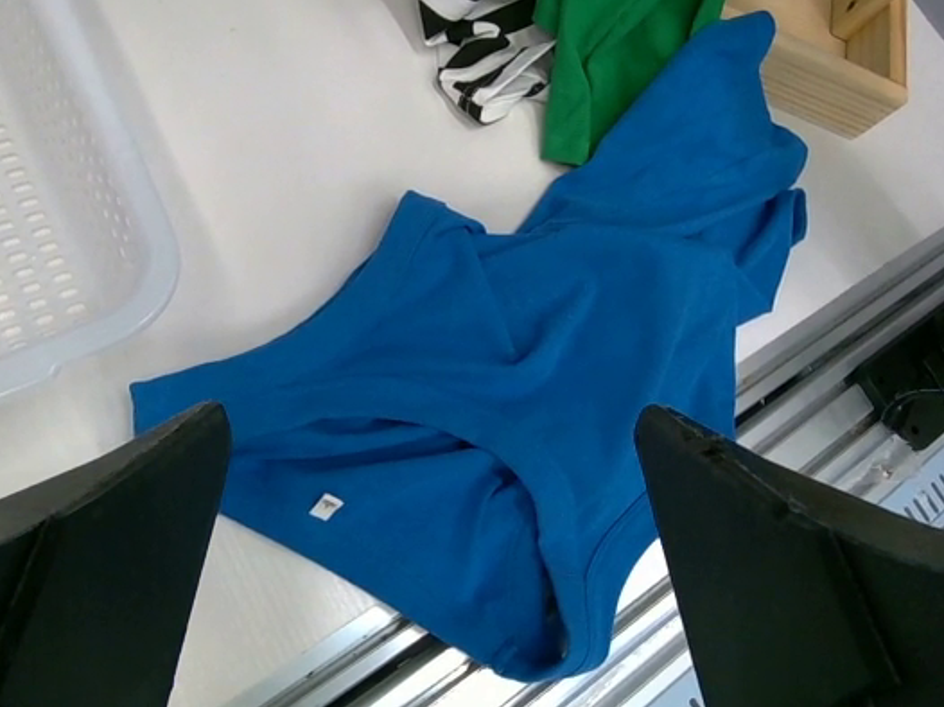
Query: How should I move, left or right, to get my gripper in line with the white basket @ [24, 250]? Reply in plain English.
Result: To center on the white basket, the arm must translate left.
Query: How far is the blue garment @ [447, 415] from where the picture was taken? Use inches. Round it. Reply in plain English.
Result: The camera sees the blue garment at a depth of 15 in.
Query: Is the white basket still farther away than 10 in along the line the tool tip is pointing?
Result: No.
